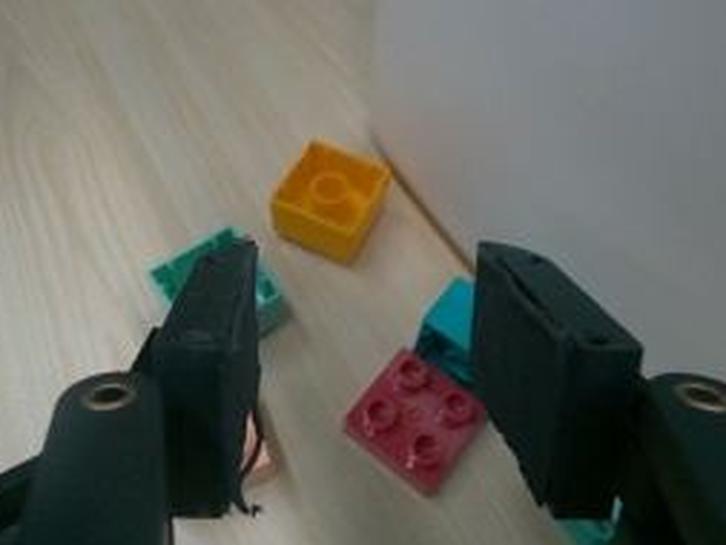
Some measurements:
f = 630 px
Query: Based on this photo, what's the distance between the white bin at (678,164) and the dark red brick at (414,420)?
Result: approx 4.0 inches
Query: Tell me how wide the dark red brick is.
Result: Roughly 1.2 inches.
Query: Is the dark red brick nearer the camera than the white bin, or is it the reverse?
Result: Pretty sure it's the white bin.
